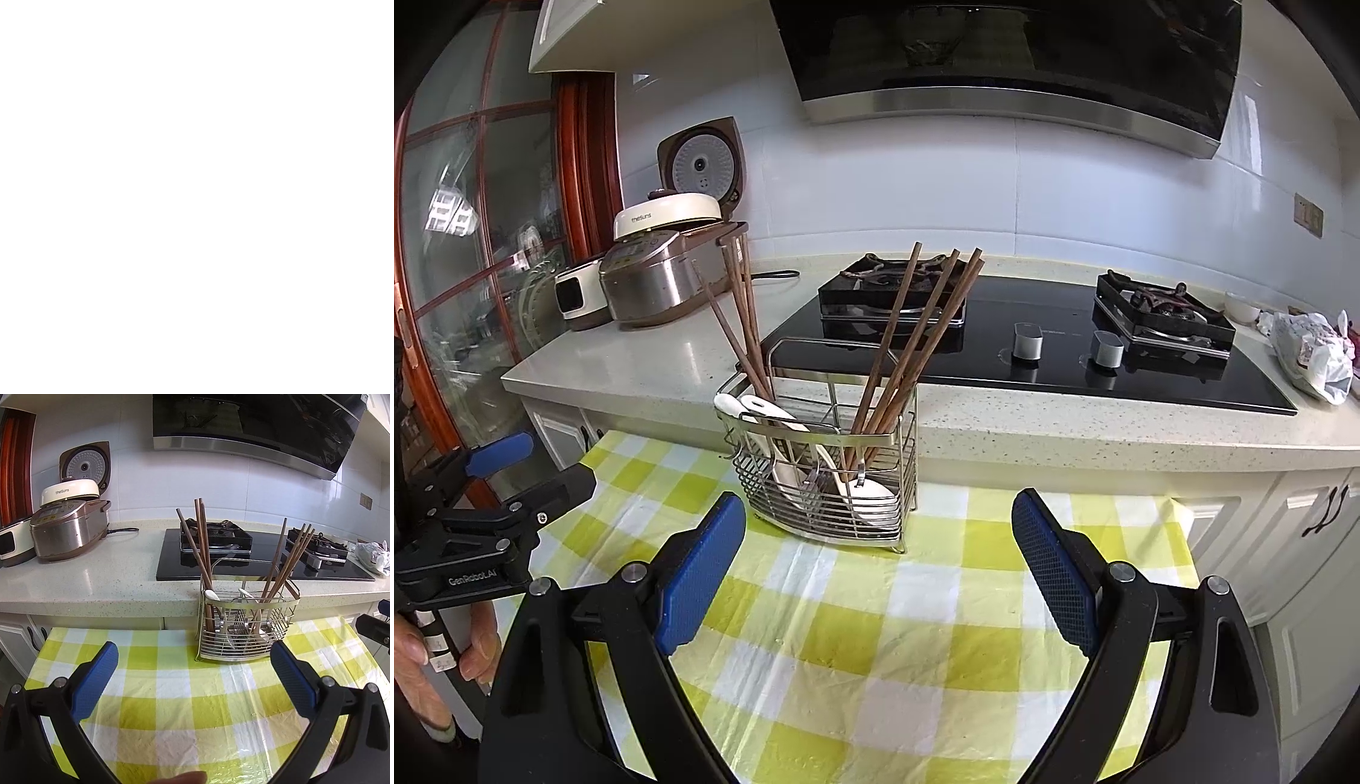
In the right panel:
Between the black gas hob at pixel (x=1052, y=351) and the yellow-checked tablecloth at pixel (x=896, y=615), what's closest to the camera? the yellow-checked tablecloth
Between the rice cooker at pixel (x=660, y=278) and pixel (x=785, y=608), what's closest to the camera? pixel (x=785, y=608)
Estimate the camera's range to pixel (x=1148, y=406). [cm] ~32.3 cm
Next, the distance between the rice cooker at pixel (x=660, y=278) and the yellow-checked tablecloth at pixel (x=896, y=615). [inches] ~26.3 in
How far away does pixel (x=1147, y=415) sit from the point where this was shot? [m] ~0.311 m
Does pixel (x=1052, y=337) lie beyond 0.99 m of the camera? no
